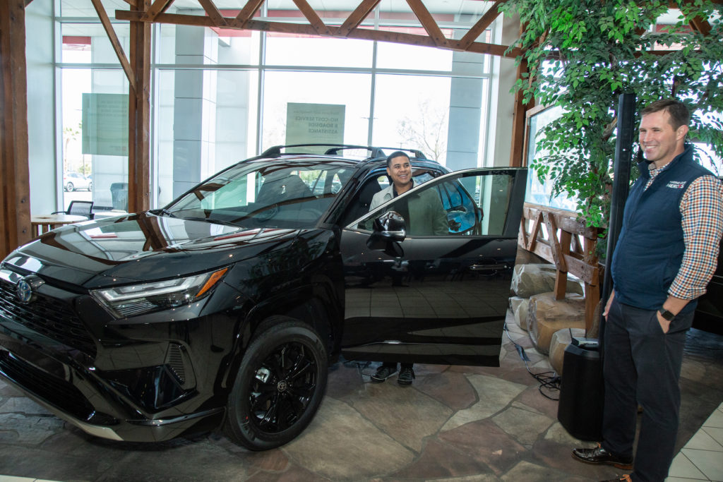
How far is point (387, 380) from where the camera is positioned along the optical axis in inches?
141

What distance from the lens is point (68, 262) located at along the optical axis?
2.29 m

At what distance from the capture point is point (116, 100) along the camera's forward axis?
966cm

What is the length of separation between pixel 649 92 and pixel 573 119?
512 millimetres

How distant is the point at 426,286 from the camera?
2.95 metres

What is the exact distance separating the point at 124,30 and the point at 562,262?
9.34 meters

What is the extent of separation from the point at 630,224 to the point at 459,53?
7.55m

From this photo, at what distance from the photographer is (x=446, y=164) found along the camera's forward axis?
9422 millimetres

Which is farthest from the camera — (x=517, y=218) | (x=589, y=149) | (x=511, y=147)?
(x=511, y=147)

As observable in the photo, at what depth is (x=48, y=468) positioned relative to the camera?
2.34m

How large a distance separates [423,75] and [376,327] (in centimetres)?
720

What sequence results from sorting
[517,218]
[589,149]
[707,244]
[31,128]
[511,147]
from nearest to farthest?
[707,244] → [517,218] → [589,149] → [511,147] → [31,128]

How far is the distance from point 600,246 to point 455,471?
2.48m

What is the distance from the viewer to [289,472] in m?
2.41

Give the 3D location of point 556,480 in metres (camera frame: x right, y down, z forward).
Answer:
(0.96, 1.18, 2.46)

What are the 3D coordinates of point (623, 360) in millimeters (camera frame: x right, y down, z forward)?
(1308, 595, 2492)

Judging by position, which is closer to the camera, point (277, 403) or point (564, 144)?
point (277, 403)

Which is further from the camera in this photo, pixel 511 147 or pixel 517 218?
pixel 511 147

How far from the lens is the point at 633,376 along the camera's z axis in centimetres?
250

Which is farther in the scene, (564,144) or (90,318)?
(564,144)

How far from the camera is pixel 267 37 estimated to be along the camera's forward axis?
9.27 meters

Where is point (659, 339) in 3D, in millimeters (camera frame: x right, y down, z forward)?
(1295, 429, 2170)

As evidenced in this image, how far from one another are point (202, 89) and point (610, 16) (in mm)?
7826
